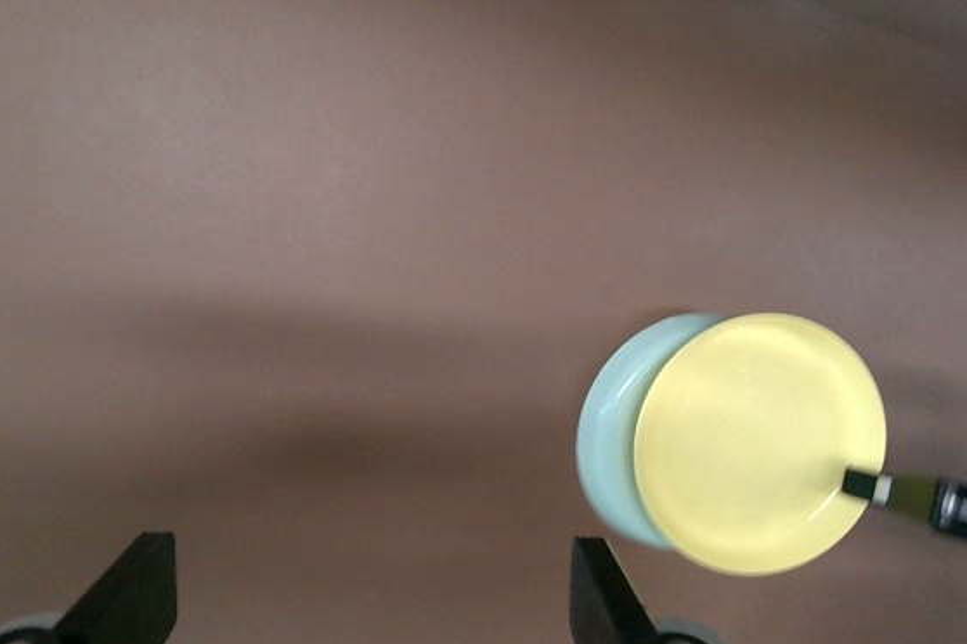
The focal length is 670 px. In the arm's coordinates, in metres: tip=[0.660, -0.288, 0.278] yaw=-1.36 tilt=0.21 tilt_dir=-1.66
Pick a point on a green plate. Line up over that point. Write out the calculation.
Green plate: at (612, 435)
Going straight down, the gripper lands at: (314, 330)
Error right in the image ≈ 0.193 m
Error up in the image ≈ -0.077 m
Image right, in the arm's axes = (cos(yaw), sin(yaw)) = (cos(-1.36), sin(-1.36)) = (0.209, -0.978)
Image up, in the arm's axes = (-sin(yaw), cos(yaw)) = (0.978, 0.209)
Move = error right × image right + error up × image up = 0.193 × (0.209, -0.978) + (-0.077) × (0.978, 0.209) = (-0.035, -0.205) m
Target = tip + move = (0.660, -0.288) + (-0.035, -0.205) = (0.625, -0.493) m
Length of the move = √((-0.035)² + (-0.205)²) = 0.208 m
Already lined up (within 0.02 m)? 0.208 ≥ 0.02, so no
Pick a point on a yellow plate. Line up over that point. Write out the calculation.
Yellow plate: at (758, 442)
Going straight down, the gripper lands at: (314, 330)
Error right in the image ≈ 0.287 m
Error up in the image ≈ -0.083 m
Image right, in the arm's axes = (cos(yaw), sin(yaw)) = (cos(-1.36), sin(-1.36)) = (0.209, -0.978)
Image up, in the arm's axes = (-sin(yaw), cos(yaw)) = (0.978, 0.209)
Move = error right × image right + error up × image up = 0.287 × (0.209, -0.978) + (-0.083) × (0.978, 0.209) = (-0.021, -0.298) m
Target = tip + move = (0.660, -0.288) + (-0.021, -0.298) = (0.639, -0.586) m
Length of the move = √((-0.021)² + (-0.298)²) = 0.299 m
Already lined up (within 0.02 m)? 0.299 ≥ 0.02, so no
